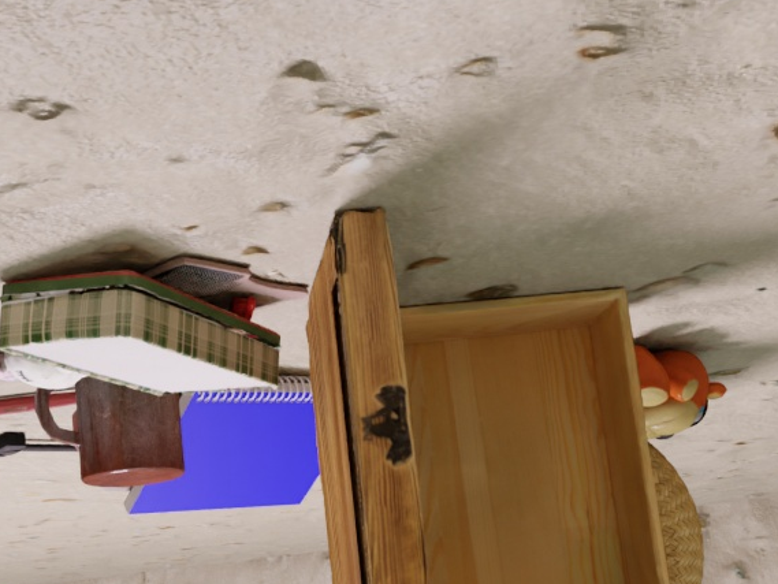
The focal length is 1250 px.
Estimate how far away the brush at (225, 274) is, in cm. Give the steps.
Edges: (145, 271), (307, 292)
Physical size across the view ≈ 11.3 cm
Size in the image = √((307 − 145)² + (292 − 271)²) = 163 px
Distance from the camera = focal length × physical size ÷ size in the image = 1250 × 11.3 ÷ 163 = 86.7 cm
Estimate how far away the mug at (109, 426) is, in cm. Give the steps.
Edges: (35, 413), (181, 413)
Physical size across the view ≈ 12.1 cm
Size in the image = 181 − 35 = 146 px
Distance from the camera = focal length × physical size ÷ size in the image = 1250 × 12.1 ÷ 146 = 103.6 cm
